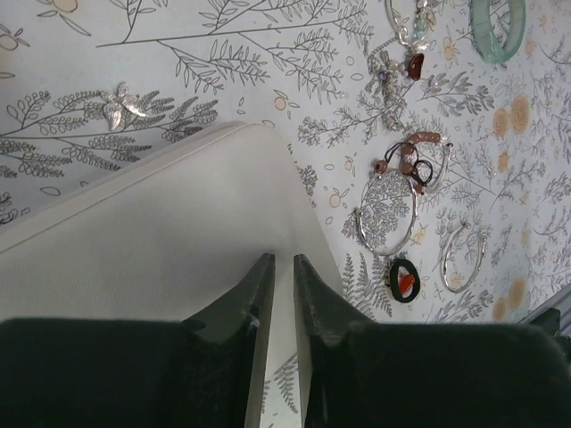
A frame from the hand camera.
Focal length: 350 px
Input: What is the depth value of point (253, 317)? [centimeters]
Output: 8.2 cm from the camera.
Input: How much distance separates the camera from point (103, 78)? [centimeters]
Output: Its depth is about 14.9 cm.
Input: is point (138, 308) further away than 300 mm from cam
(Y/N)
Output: N.
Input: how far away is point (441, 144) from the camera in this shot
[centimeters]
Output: It's 28.0 cm away.
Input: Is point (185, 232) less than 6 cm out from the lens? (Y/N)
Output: N.
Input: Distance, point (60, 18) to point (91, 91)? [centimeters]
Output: Looks like 2.9 cm.
